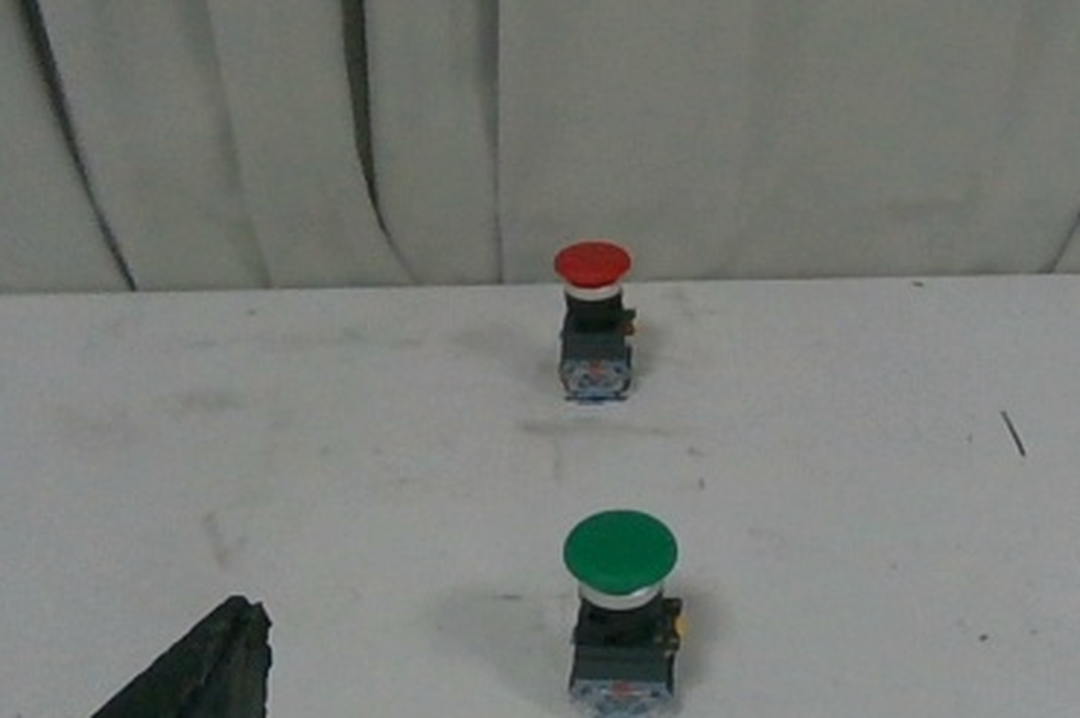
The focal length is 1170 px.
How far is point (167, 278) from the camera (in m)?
0.708
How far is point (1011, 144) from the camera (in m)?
0.646
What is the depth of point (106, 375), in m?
0.634
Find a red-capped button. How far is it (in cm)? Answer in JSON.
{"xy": [591, 267], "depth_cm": 57.0}
